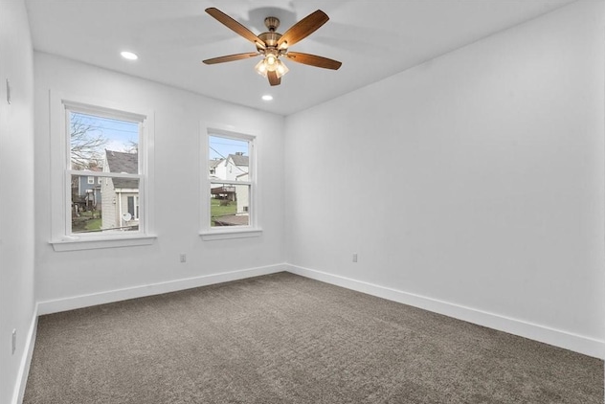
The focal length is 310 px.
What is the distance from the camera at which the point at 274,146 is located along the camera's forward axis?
17.2ft

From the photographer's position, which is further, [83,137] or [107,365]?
[83,137]

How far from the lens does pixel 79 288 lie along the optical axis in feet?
11.2

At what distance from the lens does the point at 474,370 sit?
2149mm

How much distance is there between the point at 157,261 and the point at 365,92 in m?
3.46

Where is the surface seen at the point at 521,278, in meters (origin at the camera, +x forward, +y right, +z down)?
(2.71, 1.91, 0.66)

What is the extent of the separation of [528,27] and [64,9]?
3849 mm

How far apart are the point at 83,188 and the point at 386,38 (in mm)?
3623

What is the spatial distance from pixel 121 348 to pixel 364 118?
11.7ft

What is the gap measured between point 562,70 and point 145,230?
14.9 ft

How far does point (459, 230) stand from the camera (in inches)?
123

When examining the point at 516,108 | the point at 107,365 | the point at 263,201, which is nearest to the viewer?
the point at 107,365

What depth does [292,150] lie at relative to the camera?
5.23 m

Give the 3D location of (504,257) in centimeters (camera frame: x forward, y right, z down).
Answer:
(281, 182, 50)

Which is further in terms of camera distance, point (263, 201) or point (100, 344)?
point (263, 201)

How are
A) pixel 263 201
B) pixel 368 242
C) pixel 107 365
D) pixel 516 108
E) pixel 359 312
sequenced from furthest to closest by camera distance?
1. pixel 263 201
2. pixel 368 242
3. pixel 359 312
4. pixel 516 108
5. pixel 107 365

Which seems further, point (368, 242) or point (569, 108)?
point (368, 242)

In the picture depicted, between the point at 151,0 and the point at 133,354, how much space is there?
2.74 metres

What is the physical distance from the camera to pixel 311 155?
4.88 meters

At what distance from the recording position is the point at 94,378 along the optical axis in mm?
2067

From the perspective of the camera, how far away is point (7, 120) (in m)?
1.62

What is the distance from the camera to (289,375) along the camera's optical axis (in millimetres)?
2087

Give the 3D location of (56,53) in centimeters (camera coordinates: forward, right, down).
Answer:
(324, -255, -154)
